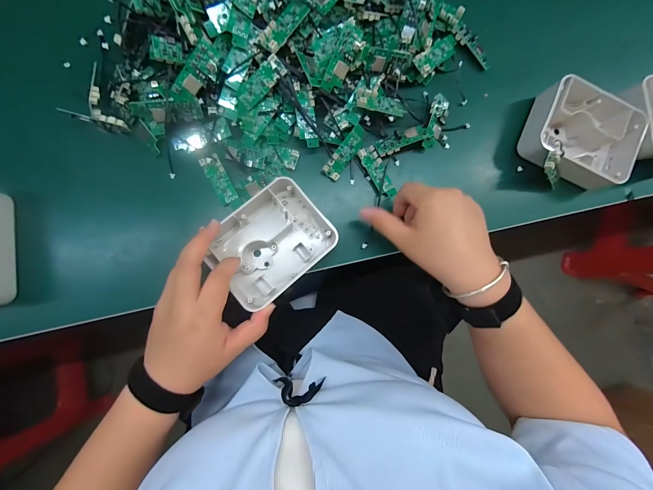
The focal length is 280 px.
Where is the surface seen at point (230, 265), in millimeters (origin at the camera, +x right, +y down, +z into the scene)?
(-97, 21, 282)

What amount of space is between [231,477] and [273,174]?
28.4 centimetres

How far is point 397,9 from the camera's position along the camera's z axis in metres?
0.335

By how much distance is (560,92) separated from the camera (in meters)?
0.336

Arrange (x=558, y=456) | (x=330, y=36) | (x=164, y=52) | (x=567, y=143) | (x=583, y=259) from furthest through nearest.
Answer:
(x=583, y=259) > (x=567, y=143) > (x=330, y=36) > (x=164, y=52) > (x=558, y=456)

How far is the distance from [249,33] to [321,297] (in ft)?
1.399

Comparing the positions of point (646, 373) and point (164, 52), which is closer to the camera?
point (164, 52)

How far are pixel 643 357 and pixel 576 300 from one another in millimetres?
348

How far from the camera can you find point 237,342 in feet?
0.908

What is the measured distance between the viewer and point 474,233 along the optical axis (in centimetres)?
26.9

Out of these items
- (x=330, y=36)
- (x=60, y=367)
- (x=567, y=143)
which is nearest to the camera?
(x=330, y=36)

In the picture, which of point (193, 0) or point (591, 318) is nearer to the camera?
point (193, 0)

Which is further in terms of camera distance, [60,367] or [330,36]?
[60,367]

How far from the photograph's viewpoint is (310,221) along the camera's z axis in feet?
1.125

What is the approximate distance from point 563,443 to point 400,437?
0.161 metres

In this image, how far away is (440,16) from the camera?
0.361 m

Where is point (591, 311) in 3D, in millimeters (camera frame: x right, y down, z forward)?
(1097, 275, 1148)

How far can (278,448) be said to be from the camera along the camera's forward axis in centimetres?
20.5

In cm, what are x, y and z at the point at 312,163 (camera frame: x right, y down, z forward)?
(-1.8, -10.4, 35.5)

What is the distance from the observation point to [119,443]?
0.879 ft

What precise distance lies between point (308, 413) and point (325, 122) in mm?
314

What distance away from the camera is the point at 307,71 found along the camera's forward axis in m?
0.302

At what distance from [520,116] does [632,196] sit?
19.1 centimetres
